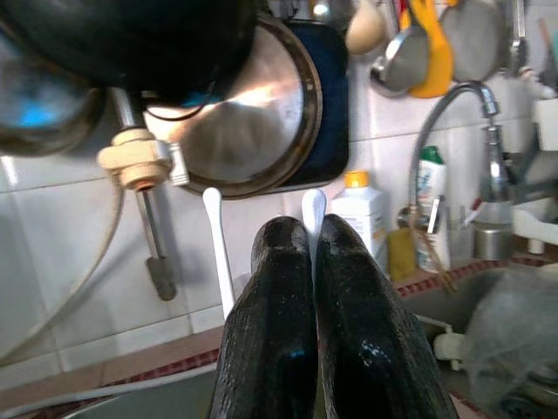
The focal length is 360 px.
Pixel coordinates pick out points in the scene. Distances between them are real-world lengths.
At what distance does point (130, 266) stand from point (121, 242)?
4.0cm

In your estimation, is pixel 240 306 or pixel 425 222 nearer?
pixel 240 306

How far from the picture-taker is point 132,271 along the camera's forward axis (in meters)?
0.53

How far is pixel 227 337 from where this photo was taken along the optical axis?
6.2 centimetres

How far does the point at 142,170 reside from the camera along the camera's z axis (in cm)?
33.3

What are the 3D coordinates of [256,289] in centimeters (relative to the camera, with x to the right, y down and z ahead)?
(-0.5, 1.5, 6.6)

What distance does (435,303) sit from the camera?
66.5 centimetres

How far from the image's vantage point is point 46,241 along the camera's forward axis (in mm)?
485

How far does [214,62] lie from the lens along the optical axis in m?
0.41

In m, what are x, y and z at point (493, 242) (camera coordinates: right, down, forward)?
(0.437, 0.071, 0.723)

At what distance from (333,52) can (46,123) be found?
0.41 meters

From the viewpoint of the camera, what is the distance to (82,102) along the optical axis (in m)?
0.39

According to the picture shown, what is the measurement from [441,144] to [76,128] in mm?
660

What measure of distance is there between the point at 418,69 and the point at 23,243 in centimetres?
69.0

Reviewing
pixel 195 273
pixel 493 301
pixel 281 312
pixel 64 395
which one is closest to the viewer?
pixel 281 312

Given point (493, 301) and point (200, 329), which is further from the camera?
point (493, 301)

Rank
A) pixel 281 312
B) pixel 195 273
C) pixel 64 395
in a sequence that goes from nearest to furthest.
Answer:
pixel 281 312
pixel 64 395
pixel 195 273

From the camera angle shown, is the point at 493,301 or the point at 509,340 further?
the point at 493,301

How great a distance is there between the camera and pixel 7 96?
13.40 inches

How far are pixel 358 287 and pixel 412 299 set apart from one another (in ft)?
2.09

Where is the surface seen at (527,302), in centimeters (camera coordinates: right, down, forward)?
(43.6, 16.8, 61.8)

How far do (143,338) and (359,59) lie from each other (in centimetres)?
59.7

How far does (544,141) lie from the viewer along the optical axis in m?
0.66
